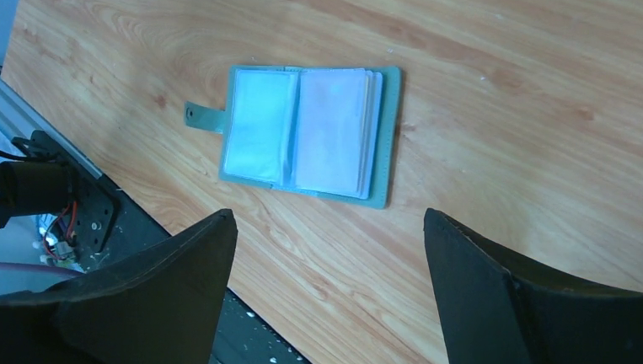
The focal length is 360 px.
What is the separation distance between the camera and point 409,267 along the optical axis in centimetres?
26.1

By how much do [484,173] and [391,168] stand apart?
64 mm

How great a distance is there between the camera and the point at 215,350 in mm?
349

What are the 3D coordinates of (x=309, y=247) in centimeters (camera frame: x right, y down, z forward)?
(-0.9, 5.4, 30.0)

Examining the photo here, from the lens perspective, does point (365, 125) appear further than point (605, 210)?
Yes

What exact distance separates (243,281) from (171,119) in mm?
181

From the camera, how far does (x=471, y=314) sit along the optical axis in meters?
0.095

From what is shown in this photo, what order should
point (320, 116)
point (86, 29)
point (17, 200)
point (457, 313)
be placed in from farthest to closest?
1. point (86, 29)
2. point (17, 200)
3. point (320, 116)
4. point (457, 313)

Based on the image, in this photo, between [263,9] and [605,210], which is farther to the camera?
[263,9]

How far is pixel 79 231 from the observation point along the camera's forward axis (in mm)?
442

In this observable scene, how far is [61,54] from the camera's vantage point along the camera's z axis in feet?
1.543

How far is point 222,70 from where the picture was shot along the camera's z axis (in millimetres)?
341

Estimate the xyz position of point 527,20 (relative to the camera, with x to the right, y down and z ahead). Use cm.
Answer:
(13.0, -10.2, 22.1)

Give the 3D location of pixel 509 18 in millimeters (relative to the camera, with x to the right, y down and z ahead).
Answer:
(121, -105, 226)

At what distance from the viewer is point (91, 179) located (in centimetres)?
43.3

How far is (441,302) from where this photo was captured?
0.122 m

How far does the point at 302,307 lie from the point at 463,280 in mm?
226

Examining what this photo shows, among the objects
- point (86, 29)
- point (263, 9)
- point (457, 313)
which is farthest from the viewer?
point (86, 29)

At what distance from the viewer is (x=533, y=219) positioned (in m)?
0.223

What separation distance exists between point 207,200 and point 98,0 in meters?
0.294

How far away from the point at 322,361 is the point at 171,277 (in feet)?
0.801

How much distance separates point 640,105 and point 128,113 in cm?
45.1
